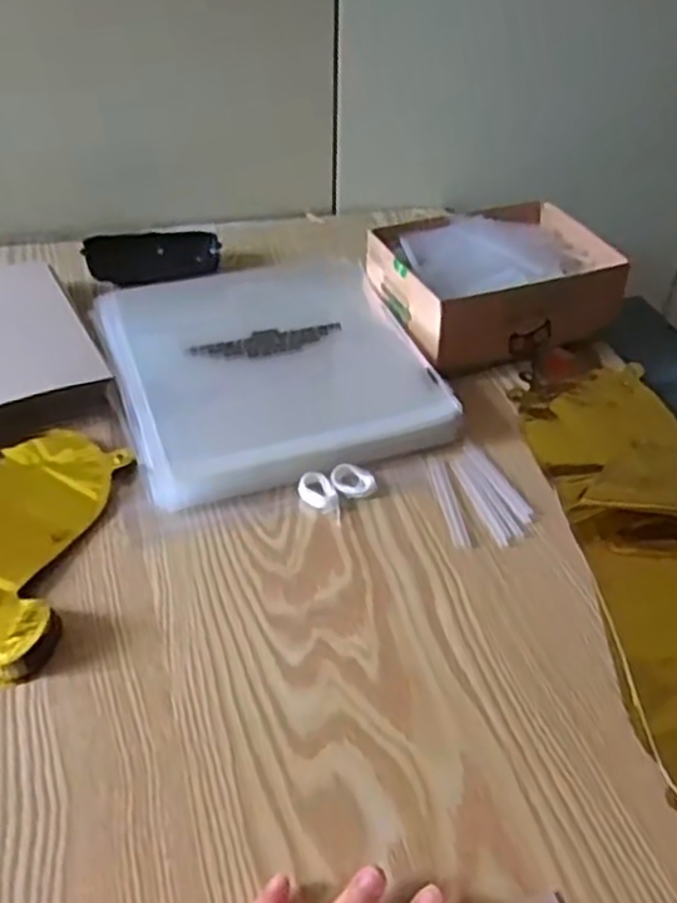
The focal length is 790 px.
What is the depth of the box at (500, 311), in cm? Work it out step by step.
Opposite edges: (388, 307), (627, 259)
True size ~ 20.4 cm
Size in pixels = sqrt((627 - 388)**2 + (307 - 259)**2) = 244 px
Distance from the camera = focal length * true size / size in pixels = 790 * 20.4 / 244 = 66.0 cm
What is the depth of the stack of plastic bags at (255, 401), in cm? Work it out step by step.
Opposite edges: (140, 468), (453, 391)
True size ~ 23.9 cm
Size in pixels = sqrt((453 - 140)**2 + (468 - 391)**2) = 322 px
Distance from the camera = focal length * true size / size in pixels = 790 * 23.9 / 322 = 58.6 cm
